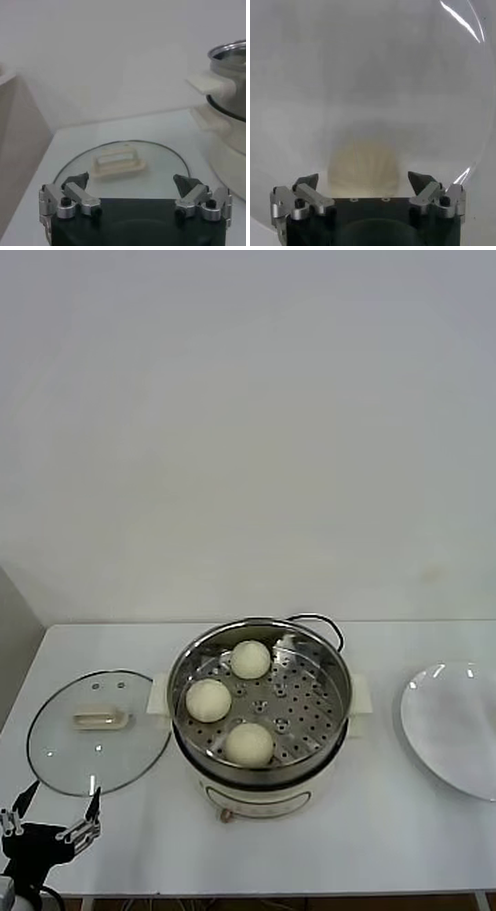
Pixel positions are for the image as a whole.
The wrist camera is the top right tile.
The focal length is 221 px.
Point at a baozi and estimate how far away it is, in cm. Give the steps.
Pixel: (364, 167)
Edge pixels: (328, 168), (399, 168)
Apparent size = 399 - 328 = 71 px
Actual size ≈ 8.2 cm
Depth = focal length · actual size / apparent size = 221 · 8.2 / 71 = 25.5 cm
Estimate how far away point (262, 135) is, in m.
0.232
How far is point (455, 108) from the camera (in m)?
0.252
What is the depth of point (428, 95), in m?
0.253
